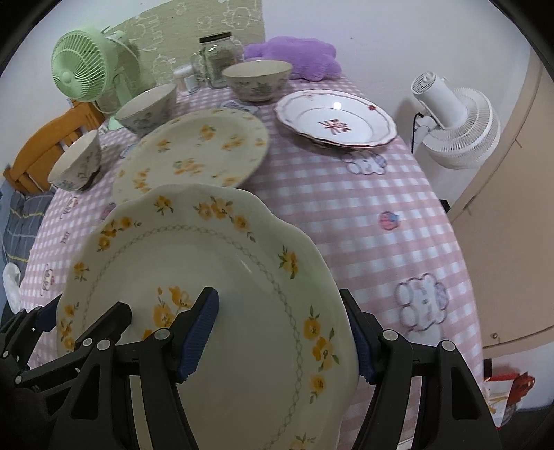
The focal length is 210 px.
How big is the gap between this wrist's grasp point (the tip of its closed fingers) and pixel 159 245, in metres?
0.09

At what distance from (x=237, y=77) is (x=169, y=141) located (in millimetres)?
145

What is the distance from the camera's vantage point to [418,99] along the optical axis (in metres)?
0.37

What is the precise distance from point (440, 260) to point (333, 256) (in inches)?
4.83

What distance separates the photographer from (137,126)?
0.27 m

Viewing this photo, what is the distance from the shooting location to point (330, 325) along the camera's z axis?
3.29 inches

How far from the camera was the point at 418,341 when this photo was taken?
0.14 m

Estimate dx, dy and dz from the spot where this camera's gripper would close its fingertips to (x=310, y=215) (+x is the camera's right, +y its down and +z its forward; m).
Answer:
(0.033, -0.058, 0.078)

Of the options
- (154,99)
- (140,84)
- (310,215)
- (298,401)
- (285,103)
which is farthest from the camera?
(140,84)

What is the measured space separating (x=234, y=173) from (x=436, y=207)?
239mm

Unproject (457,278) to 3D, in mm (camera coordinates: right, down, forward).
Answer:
(192, 43, 161)

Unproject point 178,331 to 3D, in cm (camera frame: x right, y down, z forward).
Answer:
(-4.0, 3.9, 7.5)

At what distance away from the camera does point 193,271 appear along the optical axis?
0.13 metres

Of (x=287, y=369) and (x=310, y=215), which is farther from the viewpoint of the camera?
(x=310, y=215)

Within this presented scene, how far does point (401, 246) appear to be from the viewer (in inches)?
7.28

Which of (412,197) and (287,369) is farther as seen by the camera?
(412,197)

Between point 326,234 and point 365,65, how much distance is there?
1.887 ft

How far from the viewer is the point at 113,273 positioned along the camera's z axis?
0.424 ft

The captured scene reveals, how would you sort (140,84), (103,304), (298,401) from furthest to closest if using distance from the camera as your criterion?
1. (140,84)
2. (103,304)
3. (298,401)

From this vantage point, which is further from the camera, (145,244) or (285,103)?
(285,103)

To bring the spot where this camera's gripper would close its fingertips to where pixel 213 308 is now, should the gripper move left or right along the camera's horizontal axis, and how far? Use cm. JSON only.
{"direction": "left", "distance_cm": 3.5}

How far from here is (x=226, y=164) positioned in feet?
0.78

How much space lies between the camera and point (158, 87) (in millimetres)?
296

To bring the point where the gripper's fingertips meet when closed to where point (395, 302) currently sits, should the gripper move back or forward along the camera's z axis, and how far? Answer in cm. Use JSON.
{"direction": "forward", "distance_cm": 3.0}

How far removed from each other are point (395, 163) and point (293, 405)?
0.949ft

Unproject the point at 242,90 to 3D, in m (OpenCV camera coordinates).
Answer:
(-0.054, -0.242, 0.288)

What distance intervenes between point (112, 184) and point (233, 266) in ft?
0.95
